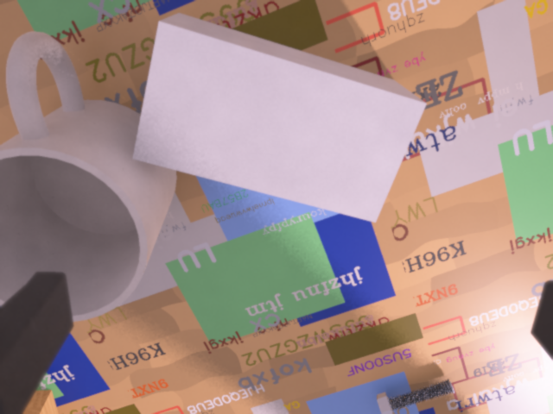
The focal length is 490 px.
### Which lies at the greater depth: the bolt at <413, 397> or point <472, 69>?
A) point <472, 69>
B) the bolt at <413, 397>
B

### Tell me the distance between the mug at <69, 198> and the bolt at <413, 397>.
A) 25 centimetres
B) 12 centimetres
A

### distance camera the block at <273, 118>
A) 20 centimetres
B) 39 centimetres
A

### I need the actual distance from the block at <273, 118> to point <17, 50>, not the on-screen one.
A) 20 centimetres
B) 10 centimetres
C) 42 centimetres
B

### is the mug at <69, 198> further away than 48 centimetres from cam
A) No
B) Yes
A

